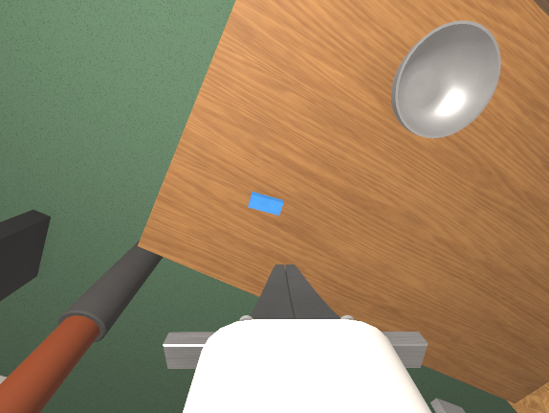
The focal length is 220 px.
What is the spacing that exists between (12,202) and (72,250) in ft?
1.118

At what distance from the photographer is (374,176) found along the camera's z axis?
0.363 m

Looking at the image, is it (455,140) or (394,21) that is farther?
(455,140)

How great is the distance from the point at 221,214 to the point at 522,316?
688mm

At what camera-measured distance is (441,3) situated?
285 mm

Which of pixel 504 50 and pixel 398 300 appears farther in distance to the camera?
pixel 398 300

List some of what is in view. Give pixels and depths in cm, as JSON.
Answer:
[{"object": "bowl", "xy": [446, 80], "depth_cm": 31.3}, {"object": "block", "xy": [265, 203], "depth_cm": 35.2}]

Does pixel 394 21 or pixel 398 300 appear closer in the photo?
pixel 394 21

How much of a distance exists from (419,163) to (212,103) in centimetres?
33.3

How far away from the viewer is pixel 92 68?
86.8cm

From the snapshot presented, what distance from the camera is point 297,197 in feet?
1.210

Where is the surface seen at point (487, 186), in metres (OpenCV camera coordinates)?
(0.357, -0.033, 0.379)

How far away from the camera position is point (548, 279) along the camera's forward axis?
46.1 centimetres

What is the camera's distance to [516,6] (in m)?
0.291

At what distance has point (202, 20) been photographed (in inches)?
32.89

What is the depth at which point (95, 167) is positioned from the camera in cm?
100.5

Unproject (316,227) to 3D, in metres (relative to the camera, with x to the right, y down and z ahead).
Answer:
(0.073, 0.038, 0.391)

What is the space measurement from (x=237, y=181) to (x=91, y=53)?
1.005 meters
